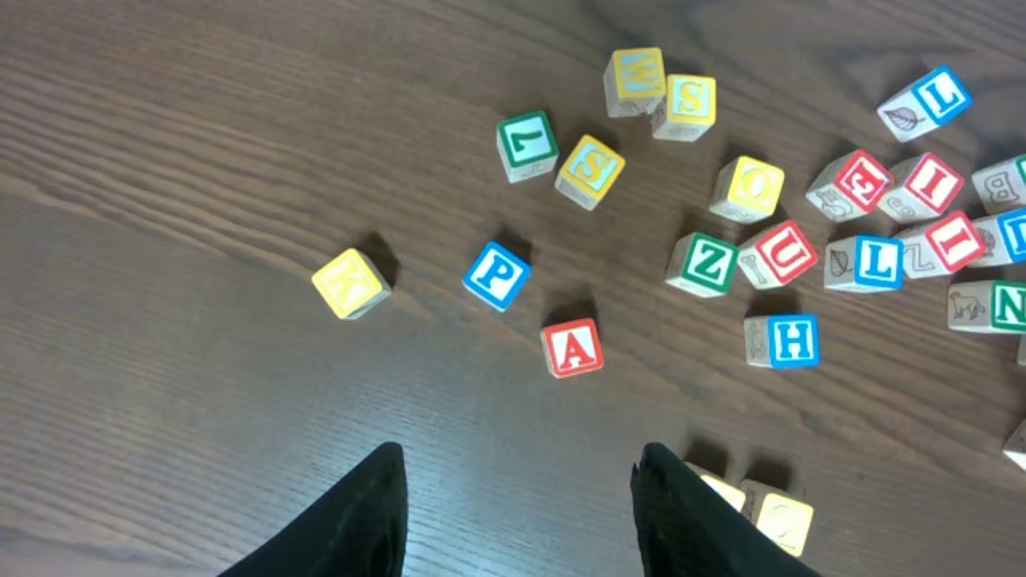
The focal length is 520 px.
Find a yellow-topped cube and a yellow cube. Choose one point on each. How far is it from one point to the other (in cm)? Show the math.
Yellow-topped cube: at (635, 77), depth ≈ 31.5 cm
Yellow cube: at (350, 282), depth ≈ 29.7 cm
Gap in the image plane ≈ 20.9 cm
Depth gap = 31.5 − 29.7 = 1.8 cm
Distance = √(gap in the image plane² + depth gap²) = √(20.9² + 1.8²) = 21.0 cm
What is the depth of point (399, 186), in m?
0.33
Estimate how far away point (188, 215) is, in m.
0.33
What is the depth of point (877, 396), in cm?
33.6
